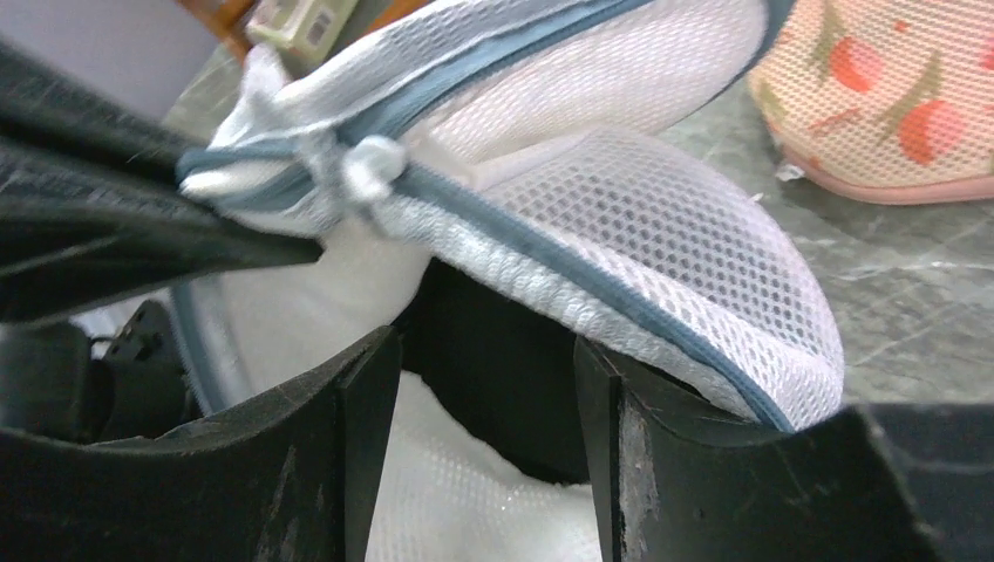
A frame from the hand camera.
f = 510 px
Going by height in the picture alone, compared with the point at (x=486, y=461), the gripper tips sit higher.
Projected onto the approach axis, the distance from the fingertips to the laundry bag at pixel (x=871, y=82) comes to 0.137m.
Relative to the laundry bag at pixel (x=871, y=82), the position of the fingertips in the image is lower.
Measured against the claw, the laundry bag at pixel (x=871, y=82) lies right.
